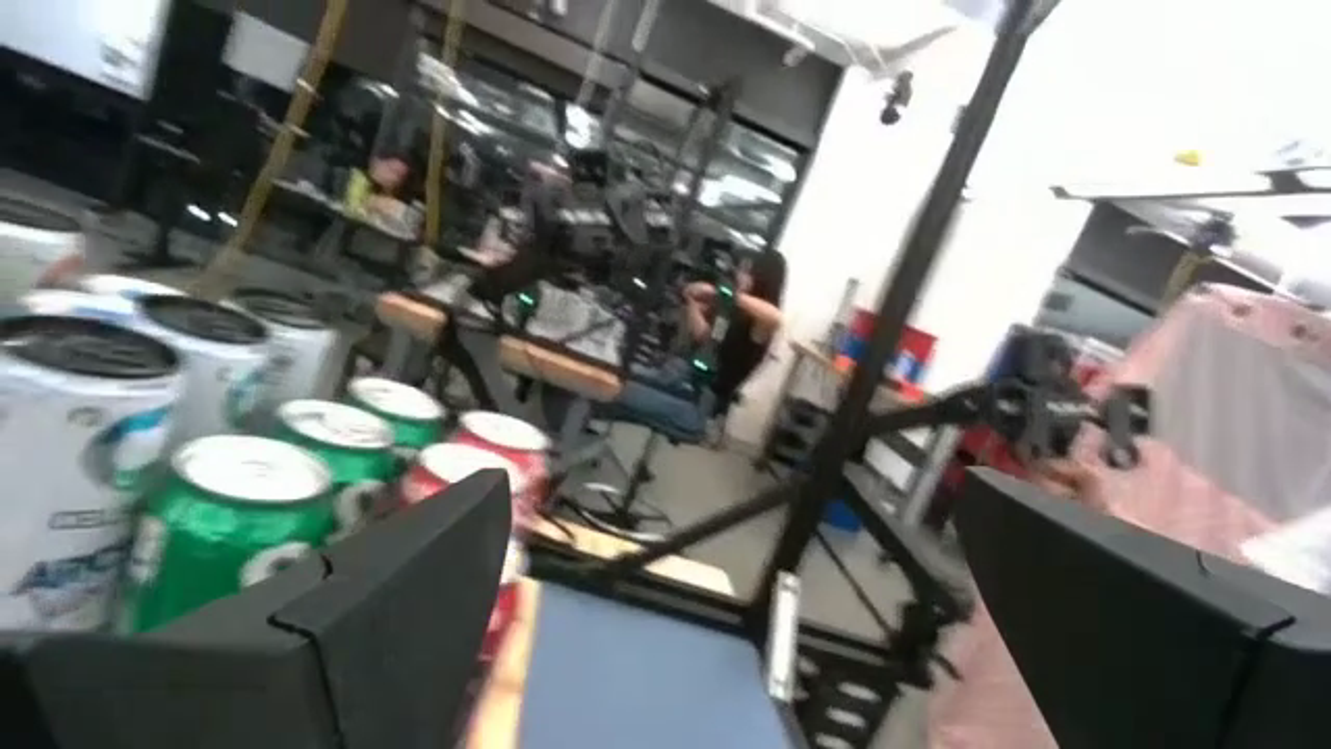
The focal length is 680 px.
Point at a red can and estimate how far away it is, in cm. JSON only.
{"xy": [491, 429], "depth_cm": 41.6}
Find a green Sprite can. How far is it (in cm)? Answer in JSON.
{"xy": [329, 427], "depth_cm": 33.1}
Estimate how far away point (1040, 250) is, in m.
5.291
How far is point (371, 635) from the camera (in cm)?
6.7
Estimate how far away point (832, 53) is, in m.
5.158
